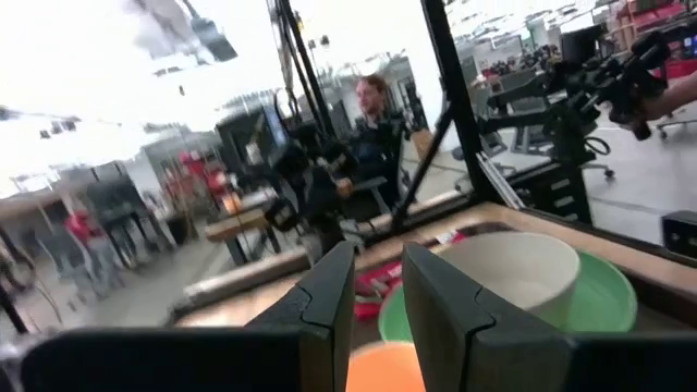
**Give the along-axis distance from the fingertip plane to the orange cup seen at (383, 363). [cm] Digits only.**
12.4

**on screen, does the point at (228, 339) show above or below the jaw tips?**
below

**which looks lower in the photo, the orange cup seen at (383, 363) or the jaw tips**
the orange cup seen at (383, 363)

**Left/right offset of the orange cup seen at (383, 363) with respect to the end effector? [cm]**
1.6 right

